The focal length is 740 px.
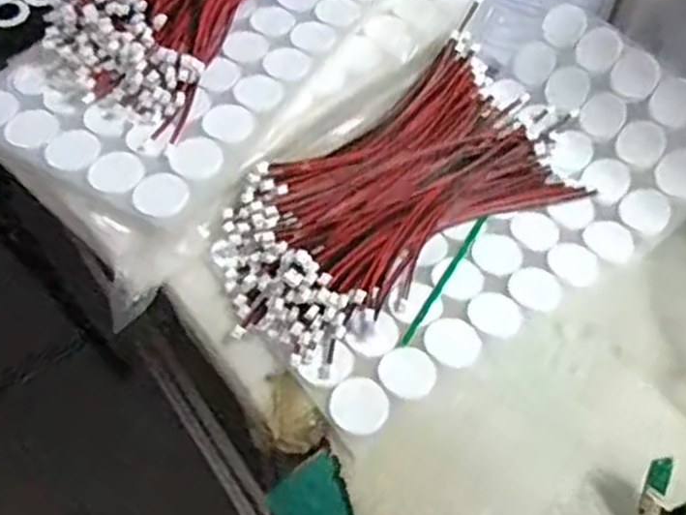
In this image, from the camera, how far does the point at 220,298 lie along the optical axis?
0.427 meters

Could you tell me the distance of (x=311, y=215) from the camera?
43.5 centimetres

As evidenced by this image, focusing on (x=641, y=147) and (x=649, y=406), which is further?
(x=641, y=147)

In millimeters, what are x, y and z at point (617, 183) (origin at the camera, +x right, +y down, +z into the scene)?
(170, -46, 461)

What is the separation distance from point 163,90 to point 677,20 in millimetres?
320

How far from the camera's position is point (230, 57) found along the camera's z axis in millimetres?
460

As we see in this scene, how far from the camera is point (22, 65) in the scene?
444mm

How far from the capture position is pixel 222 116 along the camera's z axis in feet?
1.408

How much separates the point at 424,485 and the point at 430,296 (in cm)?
10.3

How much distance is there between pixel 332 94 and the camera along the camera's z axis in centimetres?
46.2

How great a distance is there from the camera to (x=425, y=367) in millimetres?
392

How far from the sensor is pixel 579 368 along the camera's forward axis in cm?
40.4

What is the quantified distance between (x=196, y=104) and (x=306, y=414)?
7.36 inches

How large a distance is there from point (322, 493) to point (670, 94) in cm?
30.8

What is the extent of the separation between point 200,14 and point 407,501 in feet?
0.979

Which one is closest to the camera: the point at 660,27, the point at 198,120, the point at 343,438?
the point at 343,438

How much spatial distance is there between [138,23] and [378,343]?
0.226 meters

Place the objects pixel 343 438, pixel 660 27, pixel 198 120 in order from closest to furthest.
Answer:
pixel 343 438, pixel 198 120, pixel 660 27

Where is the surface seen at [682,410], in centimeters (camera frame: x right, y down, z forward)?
(17.8, 8.0, 39.5)

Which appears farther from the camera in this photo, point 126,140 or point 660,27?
point 660,27

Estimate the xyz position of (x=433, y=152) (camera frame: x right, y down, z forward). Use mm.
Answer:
(57, -66, 465)

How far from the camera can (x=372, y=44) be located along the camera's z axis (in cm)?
47.9

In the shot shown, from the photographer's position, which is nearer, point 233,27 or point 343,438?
point 343,438
